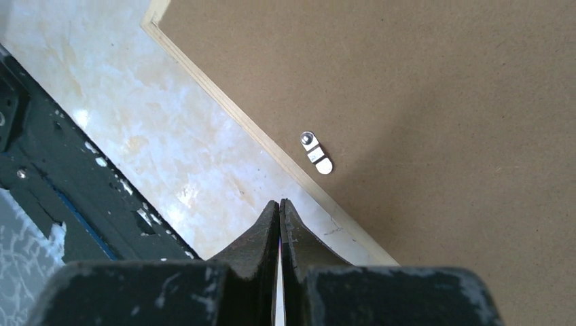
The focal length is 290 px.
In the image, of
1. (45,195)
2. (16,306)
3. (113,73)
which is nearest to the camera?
(113,73)

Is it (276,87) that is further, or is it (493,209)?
(276,87)

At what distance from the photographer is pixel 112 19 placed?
0.693ft

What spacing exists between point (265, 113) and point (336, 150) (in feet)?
0.134

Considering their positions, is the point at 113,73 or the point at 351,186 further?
the point at 113,73

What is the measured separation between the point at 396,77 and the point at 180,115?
14.2 cm

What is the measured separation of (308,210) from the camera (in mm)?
174

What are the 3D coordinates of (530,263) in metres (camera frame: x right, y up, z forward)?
(0.097, -0.040, 0.116)

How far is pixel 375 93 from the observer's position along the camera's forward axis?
0.424ft

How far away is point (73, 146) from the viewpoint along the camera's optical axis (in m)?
0.247

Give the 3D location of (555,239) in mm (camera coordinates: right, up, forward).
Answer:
(104, -29, 113)

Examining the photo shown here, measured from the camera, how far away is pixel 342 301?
1.21 inches

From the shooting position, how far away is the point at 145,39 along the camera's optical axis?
202mm

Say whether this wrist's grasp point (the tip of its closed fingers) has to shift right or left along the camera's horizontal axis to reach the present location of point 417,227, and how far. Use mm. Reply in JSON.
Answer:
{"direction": "right", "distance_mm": 61}

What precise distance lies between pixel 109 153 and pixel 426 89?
231mm

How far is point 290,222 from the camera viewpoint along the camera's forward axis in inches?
4.28

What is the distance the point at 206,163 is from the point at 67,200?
0.509ft

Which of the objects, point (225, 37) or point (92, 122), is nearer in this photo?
point (225, 37)

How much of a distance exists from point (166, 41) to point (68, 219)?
0.628ft

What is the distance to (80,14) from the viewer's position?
0.223 m

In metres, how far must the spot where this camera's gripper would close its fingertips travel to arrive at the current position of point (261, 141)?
0.035

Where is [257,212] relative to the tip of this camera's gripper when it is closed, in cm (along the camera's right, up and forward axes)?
(-1.6, -1.0, 3.9)

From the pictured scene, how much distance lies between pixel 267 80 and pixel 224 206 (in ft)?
0.300

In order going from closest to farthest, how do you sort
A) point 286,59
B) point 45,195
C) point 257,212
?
point 286,59 → point 257,212 → point 45,195

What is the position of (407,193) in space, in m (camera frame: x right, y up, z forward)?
(0.053, -0.012, 0.130)

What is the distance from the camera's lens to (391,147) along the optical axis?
0.426 feet

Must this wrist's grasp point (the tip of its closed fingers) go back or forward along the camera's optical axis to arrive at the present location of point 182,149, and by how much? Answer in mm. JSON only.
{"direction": "forward", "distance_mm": 55}
